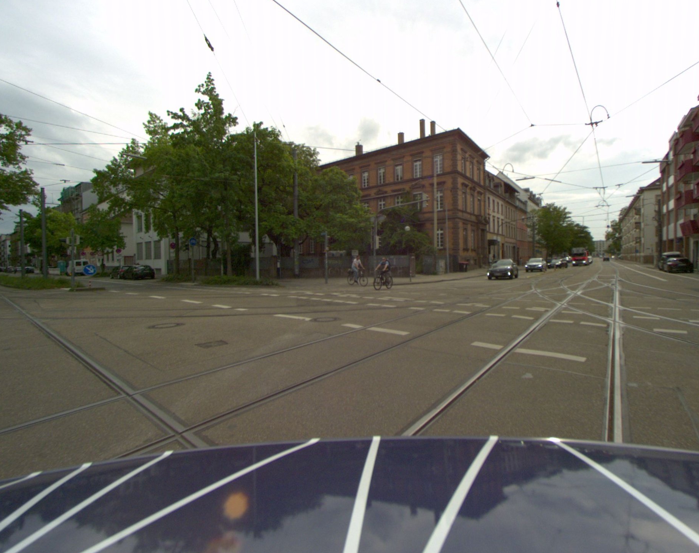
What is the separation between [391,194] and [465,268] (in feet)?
46.9

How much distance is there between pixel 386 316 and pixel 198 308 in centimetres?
724

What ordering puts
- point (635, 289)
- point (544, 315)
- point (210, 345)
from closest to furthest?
point (210, 345) < point (544, 315) < point (635, 289)

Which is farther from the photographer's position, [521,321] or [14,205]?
[14,205]

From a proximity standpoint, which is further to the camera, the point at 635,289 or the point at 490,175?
the point at 490,175

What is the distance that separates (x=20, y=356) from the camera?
6.86 metres

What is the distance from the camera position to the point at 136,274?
35.0 meters

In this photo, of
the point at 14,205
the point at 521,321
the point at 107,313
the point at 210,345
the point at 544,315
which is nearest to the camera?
the point at 210,345

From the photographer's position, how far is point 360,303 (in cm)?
1306

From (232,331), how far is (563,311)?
8841 mm

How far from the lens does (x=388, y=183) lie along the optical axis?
4474cm

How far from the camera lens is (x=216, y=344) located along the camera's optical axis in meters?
7.23

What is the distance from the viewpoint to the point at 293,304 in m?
13.2

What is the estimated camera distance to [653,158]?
24.0 m

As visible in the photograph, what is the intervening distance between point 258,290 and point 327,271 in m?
4.74

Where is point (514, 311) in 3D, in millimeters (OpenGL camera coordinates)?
(4738, -979, -9502)

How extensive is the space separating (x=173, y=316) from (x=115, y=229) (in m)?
44.1

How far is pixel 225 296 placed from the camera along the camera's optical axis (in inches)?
651

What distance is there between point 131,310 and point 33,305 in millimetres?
5901

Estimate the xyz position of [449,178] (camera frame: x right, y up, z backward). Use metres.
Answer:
(11.31, 10.88, -37.14)

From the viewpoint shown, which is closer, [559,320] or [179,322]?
[559,320]

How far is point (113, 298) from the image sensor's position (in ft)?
56.4

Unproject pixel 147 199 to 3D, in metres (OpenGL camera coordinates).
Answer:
(-16.14, 6.30, -29.42)
